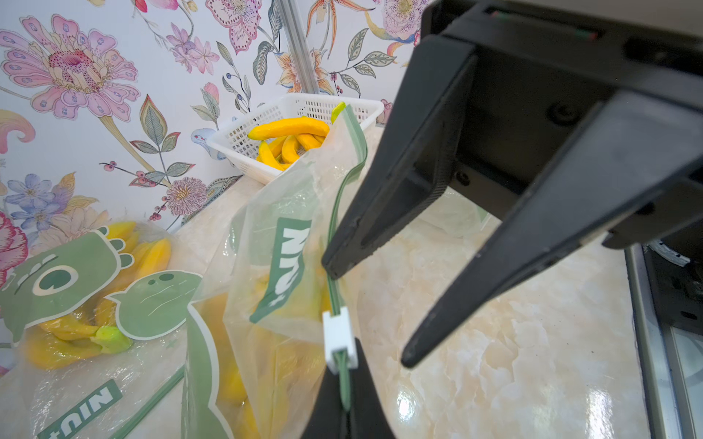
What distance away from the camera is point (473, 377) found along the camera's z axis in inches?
9.68

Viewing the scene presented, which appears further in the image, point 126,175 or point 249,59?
point 249,59

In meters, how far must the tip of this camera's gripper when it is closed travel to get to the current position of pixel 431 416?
0.204

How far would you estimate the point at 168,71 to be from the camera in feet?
1.586

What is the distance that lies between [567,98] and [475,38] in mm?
30

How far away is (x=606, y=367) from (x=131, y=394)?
52.1 centimetres

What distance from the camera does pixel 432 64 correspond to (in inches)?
3.01

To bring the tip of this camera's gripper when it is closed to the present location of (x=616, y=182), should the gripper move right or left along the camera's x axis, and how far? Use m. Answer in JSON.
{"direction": "right", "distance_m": 0.056}

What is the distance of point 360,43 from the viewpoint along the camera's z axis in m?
0.630

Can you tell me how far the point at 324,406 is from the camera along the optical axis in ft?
0.210

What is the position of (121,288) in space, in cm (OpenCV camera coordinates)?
(-33.7, 10.4, 36.5)

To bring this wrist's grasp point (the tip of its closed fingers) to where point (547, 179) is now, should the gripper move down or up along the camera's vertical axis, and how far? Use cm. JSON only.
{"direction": "up", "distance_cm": 5.8}

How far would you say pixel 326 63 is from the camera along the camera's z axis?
713mm

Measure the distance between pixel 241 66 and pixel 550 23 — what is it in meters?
0.688

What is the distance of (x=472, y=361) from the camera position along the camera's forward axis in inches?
10.04

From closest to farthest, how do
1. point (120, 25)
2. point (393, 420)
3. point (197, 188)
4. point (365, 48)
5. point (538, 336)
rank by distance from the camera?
point (393, 420)
point (538, 336)
point (120, 25)
point (197, 188)
point (365, 48)

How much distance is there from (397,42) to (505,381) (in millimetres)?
639

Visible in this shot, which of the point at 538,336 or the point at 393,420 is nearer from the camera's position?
the point at 393,420

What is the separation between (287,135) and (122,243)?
36.1cm

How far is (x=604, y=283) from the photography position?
27.9cm

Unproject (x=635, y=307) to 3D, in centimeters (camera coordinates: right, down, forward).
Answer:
(30.0, 9.2, 25.7)

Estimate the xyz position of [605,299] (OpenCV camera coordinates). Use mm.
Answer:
(281, 88, 269)

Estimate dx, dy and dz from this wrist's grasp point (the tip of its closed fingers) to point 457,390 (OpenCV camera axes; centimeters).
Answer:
(10.7, 11.3, 14.6)

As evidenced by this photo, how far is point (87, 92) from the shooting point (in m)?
0.400

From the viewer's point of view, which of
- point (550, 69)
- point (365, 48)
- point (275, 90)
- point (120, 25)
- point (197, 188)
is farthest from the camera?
point (275, 90)

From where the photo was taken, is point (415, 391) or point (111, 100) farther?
point (111, 100)

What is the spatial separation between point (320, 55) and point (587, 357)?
31.17 inches
